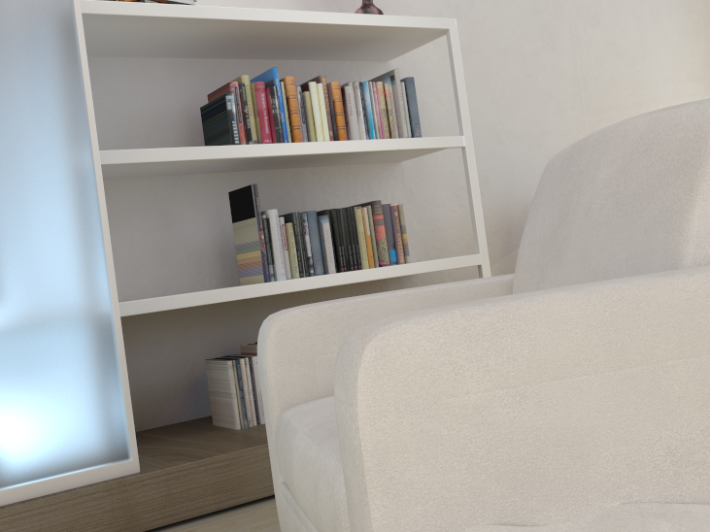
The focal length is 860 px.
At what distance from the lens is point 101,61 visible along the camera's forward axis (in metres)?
3.05

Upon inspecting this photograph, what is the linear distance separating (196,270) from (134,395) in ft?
1.69

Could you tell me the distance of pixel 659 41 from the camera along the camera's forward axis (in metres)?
4.85

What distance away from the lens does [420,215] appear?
3.82 m

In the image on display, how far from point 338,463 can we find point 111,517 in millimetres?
1204

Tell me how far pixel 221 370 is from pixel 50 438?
754 millimetres

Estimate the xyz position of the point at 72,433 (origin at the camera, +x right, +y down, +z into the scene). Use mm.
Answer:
(-745, 442, 2233)

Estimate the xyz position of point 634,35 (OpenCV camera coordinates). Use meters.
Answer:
(1.50, -1.24, 4.74)

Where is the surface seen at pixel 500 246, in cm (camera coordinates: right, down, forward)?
(68, -9, 407)

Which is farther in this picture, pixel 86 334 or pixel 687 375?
pixel 86 334

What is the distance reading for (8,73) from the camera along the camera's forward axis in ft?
7.23

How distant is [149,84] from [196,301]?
94 centimetres

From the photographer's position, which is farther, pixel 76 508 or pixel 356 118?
pixel 356 118

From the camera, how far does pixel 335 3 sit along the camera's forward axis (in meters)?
3.65

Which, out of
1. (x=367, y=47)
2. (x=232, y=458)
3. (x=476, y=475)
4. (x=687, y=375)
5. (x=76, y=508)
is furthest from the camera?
(x=367, y=47)

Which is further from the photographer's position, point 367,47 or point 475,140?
point 475,140

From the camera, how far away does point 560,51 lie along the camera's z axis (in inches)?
173

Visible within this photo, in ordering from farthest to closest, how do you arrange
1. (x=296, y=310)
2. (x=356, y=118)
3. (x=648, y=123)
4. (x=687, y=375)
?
(x=356, y=118)
(x=296, y=310)
(x=648, y=123)
(x=687, y=375)

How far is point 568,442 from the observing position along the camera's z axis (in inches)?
45.3

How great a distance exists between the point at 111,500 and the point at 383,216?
57.3 inches

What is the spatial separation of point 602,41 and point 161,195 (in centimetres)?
264

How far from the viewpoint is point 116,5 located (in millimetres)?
2618

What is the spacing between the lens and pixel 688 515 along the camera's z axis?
1160 mm
